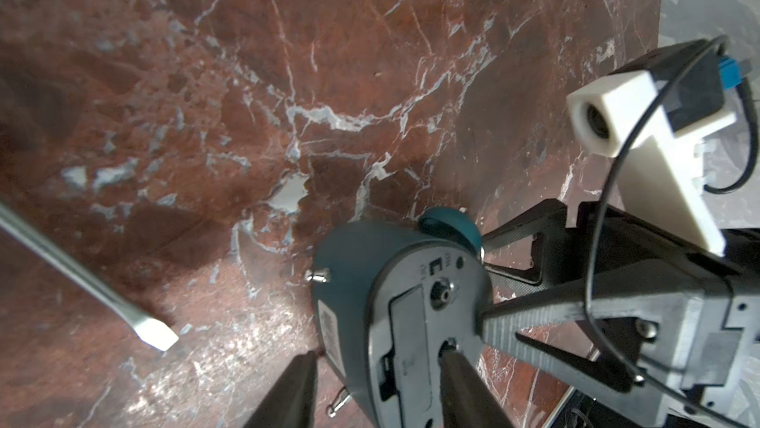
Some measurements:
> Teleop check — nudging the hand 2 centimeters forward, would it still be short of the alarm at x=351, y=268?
Yes.
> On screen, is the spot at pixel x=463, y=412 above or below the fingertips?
Below.
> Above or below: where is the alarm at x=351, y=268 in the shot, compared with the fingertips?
Above.
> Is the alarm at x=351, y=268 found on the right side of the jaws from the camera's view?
No.
